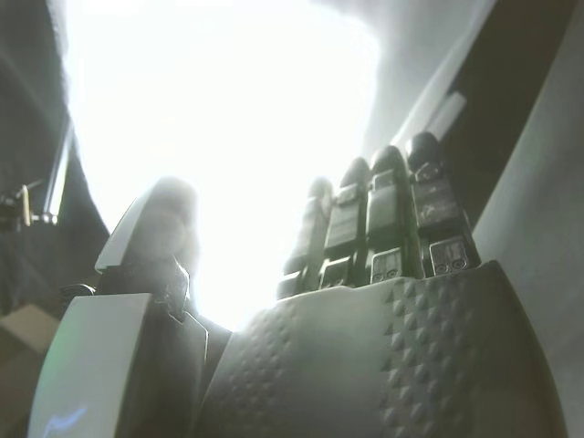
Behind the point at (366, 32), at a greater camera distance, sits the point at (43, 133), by 0.20 meters.
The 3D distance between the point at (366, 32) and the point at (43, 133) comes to 0.60 meters.
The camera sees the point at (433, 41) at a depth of 0.34 meters.
